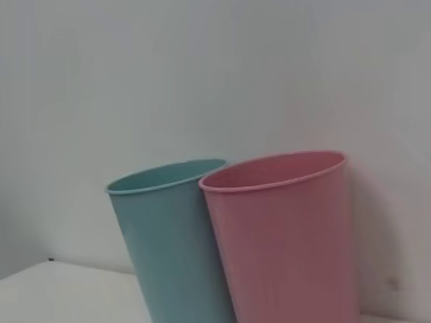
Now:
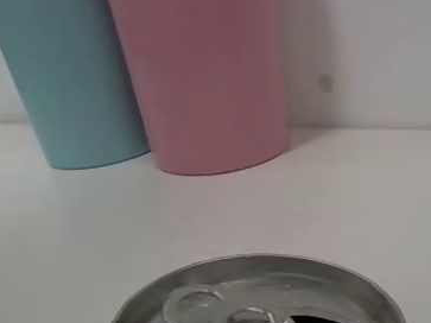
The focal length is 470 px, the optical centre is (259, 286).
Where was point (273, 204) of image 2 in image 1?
out of view
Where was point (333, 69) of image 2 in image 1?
[399, 275]
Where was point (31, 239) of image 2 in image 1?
out of view
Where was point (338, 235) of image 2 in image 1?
out of view
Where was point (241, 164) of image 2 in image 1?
out of view
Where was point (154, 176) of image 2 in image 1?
out of view
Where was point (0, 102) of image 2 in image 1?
[117, 254]
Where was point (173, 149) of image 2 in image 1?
out of view
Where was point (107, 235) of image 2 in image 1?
out of view
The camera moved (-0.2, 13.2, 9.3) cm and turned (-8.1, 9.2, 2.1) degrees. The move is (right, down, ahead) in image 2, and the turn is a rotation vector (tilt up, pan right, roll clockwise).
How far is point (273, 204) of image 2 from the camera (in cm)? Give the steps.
Same point in image 1: out of view, so can't triangulate
Depth ≈ 37.7 cm
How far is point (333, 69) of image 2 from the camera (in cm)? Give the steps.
Same point in image 1: (399, 275)
Lens distortion: small
Without the rotation = (399, 275) rotated by (8.1, -9.2, -2.1) degrees = (320, 206)
Parallax in y = 206 − 69 = 137 px
Pixels from centre = 206 − 286 = -80 px
Depth = (focal length × move down − pixels from centre × move ahead) / parallax = (470 × 13.2 − (-80) × 9.3) / 137 = (6204 − (-744)) / 137 = 6948 / 137 = 50.7 cm
